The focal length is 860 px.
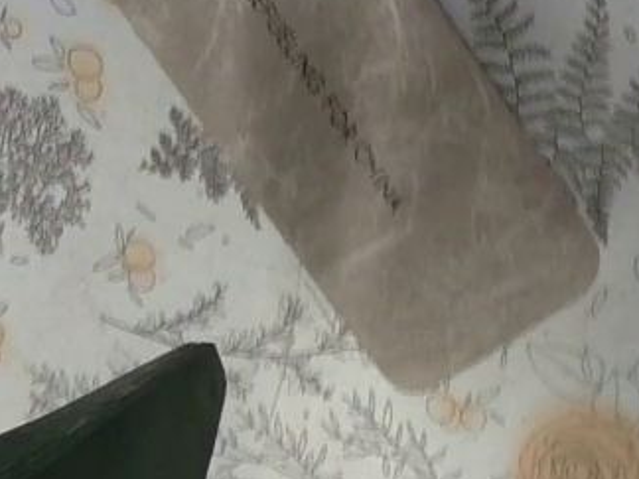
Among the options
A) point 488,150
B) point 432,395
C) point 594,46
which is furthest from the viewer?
point 432,395

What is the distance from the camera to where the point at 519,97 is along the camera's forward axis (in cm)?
23.6

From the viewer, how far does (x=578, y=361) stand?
24.6 cm

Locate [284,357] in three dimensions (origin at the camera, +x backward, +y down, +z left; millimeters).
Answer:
(-272, 37, 10)

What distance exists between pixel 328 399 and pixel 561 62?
0.410ft

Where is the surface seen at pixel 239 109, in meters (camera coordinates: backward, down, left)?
(-0.223, -0.033, 0.019)

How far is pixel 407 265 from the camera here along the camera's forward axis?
219 millimetres

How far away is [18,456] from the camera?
0.323 feet

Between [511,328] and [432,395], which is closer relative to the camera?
[511,328]

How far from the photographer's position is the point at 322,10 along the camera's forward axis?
0.695 feet

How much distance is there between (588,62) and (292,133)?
3.30 inches

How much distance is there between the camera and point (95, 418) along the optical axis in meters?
0.108

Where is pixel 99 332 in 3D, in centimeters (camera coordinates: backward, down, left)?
(-28.8, 3.0, 6.9)

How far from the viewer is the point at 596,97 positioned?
23.0 cm

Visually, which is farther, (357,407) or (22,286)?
(22,286)

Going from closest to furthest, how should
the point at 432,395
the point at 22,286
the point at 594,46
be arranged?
the point at 594,46 → the point at 432,395 → the point at 22,286

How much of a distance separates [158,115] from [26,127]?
1.71 inches

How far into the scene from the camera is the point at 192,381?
13.9 cm

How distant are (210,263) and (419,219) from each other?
0.270 ft

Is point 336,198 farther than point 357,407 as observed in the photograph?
No

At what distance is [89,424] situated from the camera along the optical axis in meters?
0.106

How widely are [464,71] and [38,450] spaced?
0.140 meters

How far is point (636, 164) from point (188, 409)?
15.1cm
